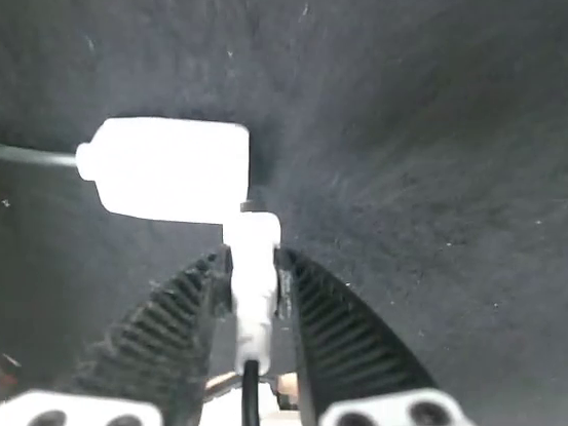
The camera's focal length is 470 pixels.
### If you stretched a string from pixel column 516, row 147 straight to the outlet socket at pixel column 172, row 167, how long would it be (cm)? Round it. Leave out the unit.
11

### From pixel column 451, row 383, how far is pixel column 452, row 168 (cm)? Round it. Leave out the unit.
14

### If you measured from the camera, would pixel column 452, row 168 or pixel column 451, row 383 be closer?
pixel column 452, row 168

